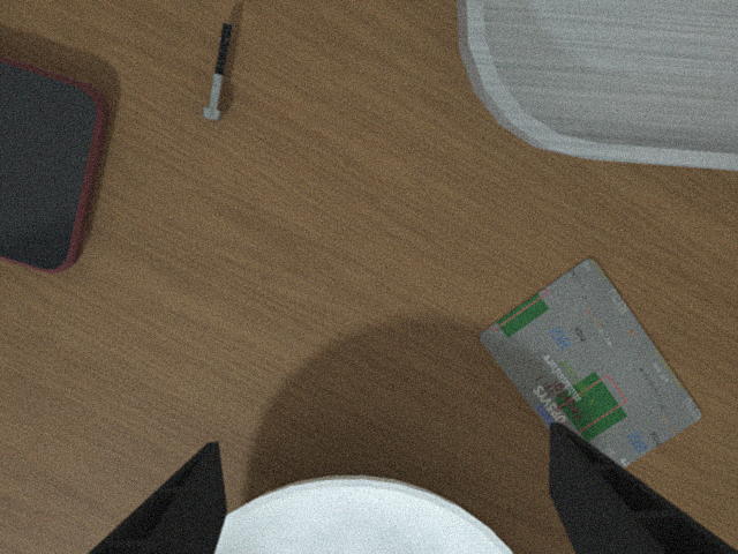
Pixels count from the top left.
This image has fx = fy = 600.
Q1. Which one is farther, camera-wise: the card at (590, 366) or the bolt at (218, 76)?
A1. The card.

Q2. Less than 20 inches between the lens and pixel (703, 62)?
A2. Yes.

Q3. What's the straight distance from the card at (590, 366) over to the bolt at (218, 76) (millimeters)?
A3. 181 millimeters.

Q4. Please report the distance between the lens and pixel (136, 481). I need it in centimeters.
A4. 25.6 centimeters.

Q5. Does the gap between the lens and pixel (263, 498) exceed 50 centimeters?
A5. No.

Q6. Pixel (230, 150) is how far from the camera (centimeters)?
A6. 22.2 centimeters.

